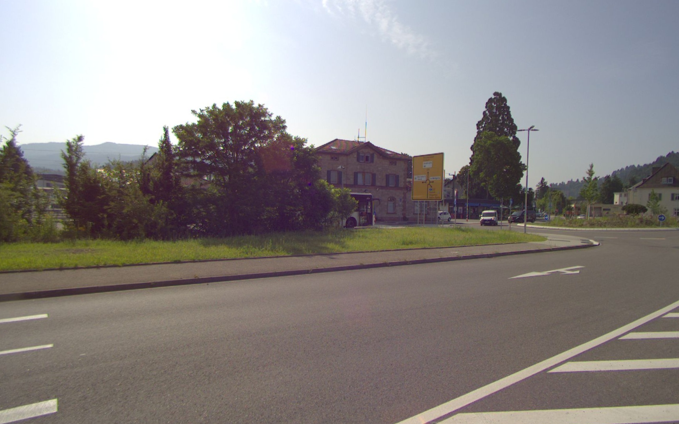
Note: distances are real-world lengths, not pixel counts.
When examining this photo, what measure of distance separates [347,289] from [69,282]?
5.55 metres

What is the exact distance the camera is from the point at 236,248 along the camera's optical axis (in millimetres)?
12003

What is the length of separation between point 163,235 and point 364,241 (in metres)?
8.14

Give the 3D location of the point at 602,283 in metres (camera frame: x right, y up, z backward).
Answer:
(6.14, -1.60, -9.18)

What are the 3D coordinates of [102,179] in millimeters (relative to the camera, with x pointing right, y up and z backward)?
(-9819, 1295, -15749)

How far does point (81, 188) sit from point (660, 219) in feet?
170

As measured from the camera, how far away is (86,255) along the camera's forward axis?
9896 mm

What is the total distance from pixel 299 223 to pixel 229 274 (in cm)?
1447

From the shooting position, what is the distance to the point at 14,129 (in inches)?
615

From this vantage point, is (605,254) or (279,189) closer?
(605,254)

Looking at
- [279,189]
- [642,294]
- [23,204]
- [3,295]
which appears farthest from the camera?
[279,189]

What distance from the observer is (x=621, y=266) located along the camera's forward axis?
1229 centimetres

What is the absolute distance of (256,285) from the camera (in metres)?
8.29

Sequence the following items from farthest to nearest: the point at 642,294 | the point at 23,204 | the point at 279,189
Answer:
the point at 279,189 > the point at 23,204 > the point at 642,294

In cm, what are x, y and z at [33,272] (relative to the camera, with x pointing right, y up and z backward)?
(-664, -126, -818)

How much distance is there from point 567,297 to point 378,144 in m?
51.2

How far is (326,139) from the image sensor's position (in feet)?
177

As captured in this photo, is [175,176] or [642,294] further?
[175,176]

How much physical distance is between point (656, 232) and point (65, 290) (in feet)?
125

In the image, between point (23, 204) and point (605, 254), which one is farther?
point (605, 254)

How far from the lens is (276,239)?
14836 mm

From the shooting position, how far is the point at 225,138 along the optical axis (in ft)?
64.2

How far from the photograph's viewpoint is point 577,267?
1199 centimetres
